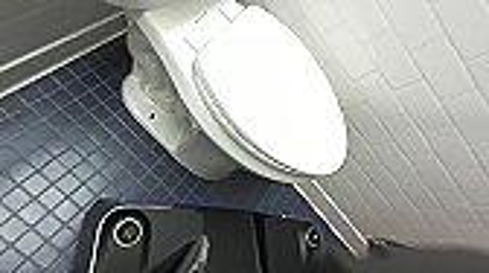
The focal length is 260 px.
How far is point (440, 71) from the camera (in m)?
0.612
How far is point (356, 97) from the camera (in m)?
0.772
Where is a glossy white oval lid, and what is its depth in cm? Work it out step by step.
Position in the image: (269, 91)
Opposite edges: (222, 33), (338, 168)
Size in the image = sqrt((338 - 222)**2 + (168 - 33)**2) = 178 px
True size ~ 42.1 cm
Distance from the camera = focal length * true size / size in the image = 260 * 42.1 / 178 = 61.5 cm
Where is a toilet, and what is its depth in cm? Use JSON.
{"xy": [228, 94], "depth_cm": 52.0}
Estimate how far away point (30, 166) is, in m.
0.690
